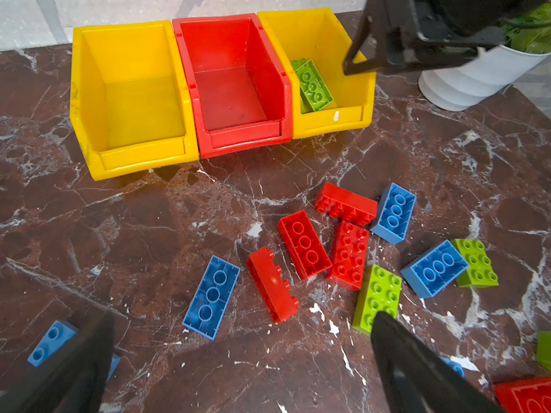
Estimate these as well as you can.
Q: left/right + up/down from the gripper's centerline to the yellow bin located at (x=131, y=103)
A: 6 in left, 0 in up
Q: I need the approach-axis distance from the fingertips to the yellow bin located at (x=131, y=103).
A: 12 in
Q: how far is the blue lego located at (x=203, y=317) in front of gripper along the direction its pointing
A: 4 in
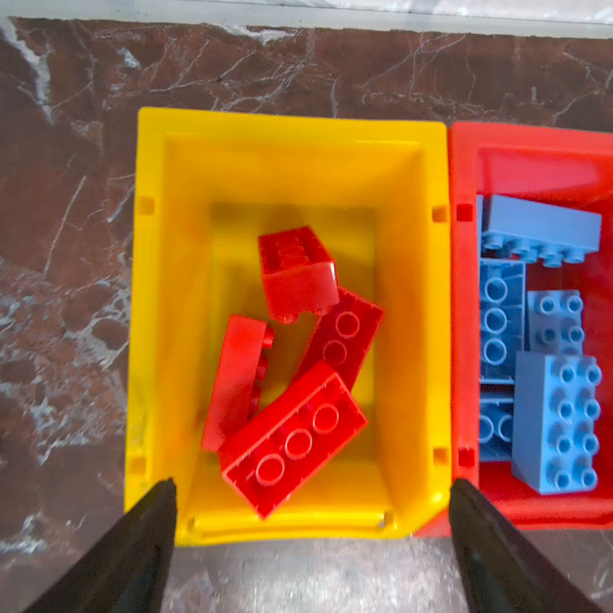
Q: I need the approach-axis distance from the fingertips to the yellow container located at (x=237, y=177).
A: 4 in
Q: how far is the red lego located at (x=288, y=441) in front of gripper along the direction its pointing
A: 2 in
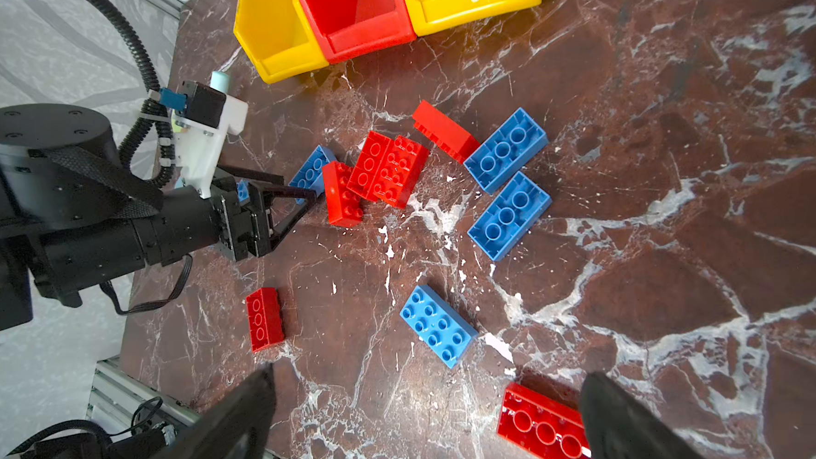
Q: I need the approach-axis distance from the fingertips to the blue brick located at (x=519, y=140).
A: 8 in
